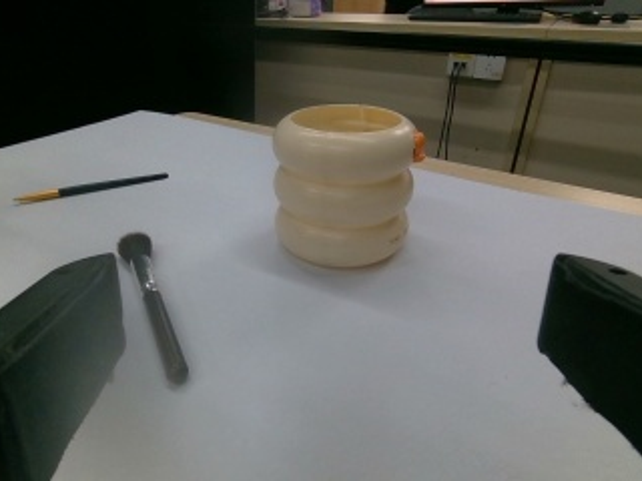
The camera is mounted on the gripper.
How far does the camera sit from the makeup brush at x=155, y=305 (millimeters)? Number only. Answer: 258
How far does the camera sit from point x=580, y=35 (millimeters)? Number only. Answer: 1205
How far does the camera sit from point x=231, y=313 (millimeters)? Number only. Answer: 271
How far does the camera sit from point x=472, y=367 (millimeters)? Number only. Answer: 239
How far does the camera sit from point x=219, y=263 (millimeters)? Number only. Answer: 320
